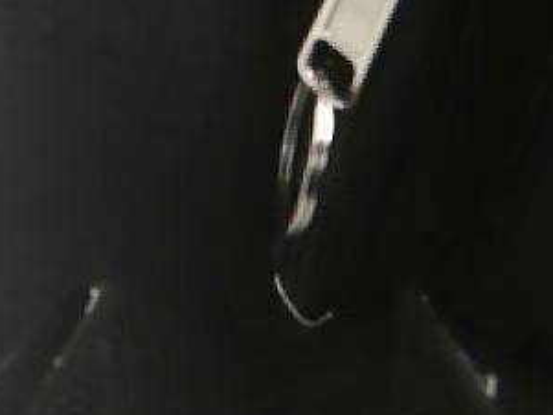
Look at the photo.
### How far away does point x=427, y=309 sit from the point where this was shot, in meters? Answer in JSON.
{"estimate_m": 0.110}

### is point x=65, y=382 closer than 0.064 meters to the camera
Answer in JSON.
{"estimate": false}

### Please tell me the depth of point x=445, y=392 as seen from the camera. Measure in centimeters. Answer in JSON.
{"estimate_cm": 9.7}

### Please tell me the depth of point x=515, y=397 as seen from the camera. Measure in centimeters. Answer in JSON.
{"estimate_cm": 9.2}

